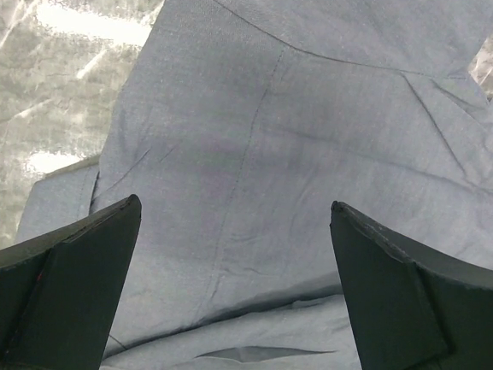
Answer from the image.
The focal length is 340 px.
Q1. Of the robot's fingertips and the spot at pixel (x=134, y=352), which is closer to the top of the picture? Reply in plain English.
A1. The robot's fingertips are nearer the top of the picture than the spot at pixel (x=134, y=352).

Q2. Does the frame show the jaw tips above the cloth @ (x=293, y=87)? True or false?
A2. False.

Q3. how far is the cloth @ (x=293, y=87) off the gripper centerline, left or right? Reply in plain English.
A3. Approximately 3.6 cm to the right.

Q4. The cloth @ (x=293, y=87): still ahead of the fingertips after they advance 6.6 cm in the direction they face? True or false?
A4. True.

